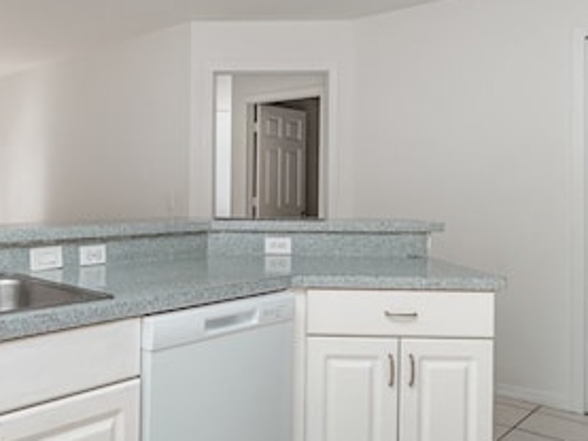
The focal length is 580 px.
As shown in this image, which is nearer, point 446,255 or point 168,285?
point 168,285

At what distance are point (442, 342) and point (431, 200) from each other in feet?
6.70

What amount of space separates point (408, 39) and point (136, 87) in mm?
1943

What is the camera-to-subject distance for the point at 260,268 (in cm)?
206

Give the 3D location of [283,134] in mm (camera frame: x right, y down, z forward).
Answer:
(-149, -846, 5743)

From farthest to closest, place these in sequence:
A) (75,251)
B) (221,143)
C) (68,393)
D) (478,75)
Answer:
1. (221,143)
2. (478,75)
3. (75,251)
4. (68,393)

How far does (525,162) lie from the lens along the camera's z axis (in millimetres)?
3645

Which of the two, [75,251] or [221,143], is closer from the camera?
[75,251]

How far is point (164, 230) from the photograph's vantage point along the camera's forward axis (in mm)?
2212

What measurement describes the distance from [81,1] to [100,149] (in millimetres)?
1512

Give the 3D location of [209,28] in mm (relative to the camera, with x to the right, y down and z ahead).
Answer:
(-605, -1342, 3958)

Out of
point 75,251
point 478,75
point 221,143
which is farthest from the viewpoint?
point 221,143

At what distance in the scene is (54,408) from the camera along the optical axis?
48.0 inches

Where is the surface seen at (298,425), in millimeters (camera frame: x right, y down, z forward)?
(-8, 639, 1915)

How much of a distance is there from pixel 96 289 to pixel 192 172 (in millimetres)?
2542

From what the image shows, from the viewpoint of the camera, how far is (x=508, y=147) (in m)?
3.69

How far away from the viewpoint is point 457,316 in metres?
1.99

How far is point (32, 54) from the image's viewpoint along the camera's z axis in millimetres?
4576

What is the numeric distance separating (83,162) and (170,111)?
1.17 meters

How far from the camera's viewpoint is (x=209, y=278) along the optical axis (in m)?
1.75

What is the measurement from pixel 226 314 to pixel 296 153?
4.47m

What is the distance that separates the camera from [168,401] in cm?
147

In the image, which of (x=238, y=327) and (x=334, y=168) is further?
(x=334, y=168)
